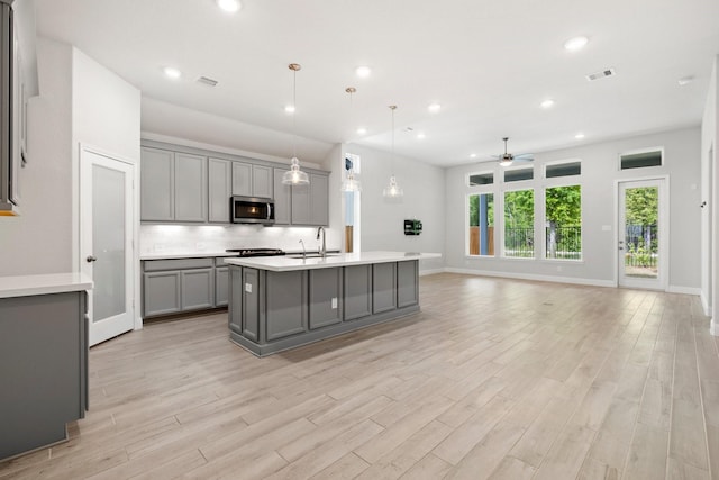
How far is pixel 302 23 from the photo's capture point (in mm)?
3133

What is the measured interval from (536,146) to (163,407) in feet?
28.2

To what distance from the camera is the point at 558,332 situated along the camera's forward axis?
13.6 feet

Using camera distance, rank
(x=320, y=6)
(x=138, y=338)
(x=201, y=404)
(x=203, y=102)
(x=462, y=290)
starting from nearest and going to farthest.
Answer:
1. (x=201, y=404)
2. (x=320, y=6)
3. (x=138, y=338)
4. (x=203, y=102)
5. (x=462, y=290)

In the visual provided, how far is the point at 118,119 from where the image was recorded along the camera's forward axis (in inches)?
160

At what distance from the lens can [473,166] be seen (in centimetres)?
990

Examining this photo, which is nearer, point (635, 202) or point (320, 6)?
point (320, 6)

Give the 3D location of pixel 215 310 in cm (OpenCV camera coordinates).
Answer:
(-226, 111, 538)

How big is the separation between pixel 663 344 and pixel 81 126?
653cm

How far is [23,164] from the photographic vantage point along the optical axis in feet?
9.82

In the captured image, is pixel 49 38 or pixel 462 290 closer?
pixel 49 38

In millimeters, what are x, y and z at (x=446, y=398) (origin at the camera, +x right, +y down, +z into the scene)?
(635, 1155, 2508)

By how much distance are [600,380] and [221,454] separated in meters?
2.87

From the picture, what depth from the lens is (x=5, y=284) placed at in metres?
1.93

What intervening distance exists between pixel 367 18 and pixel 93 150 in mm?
3139

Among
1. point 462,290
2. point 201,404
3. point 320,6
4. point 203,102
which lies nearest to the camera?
point 201,404

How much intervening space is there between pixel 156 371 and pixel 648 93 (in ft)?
23.0

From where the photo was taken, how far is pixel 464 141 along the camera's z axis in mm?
7488

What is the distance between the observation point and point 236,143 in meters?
6.18

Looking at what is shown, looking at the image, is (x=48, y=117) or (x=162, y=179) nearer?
(x=48, y=117)

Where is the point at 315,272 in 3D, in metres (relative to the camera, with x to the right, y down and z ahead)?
(-0.49, 0.36, 3.78)

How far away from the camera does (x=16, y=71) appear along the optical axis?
1830mm

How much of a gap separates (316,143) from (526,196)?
5.67 meters
